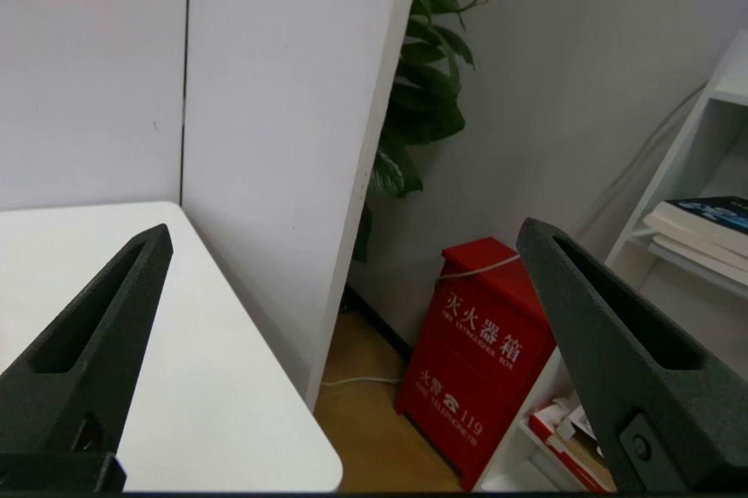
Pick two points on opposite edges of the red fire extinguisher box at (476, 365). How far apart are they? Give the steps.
True span ≈ 30.8 cm
Edges: (420, 333), (527, 395)
Apparent span = √((527 − 420)² + (395 − 333)²) = 124 px
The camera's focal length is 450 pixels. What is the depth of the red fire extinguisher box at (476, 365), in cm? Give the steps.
Distance = focal length × true span ÷ apparent span = 450 × 30.8 ÷ 124 = 111.8 cm
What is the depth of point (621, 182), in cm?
93.7
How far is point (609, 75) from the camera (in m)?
0.917
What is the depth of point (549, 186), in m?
1.065
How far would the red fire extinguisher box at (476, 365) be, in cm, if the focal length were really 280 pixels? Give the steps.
Distance = focal length × true span ÷ apparent span = 280 × 30.8 ÷ 124 = 69.5 cm
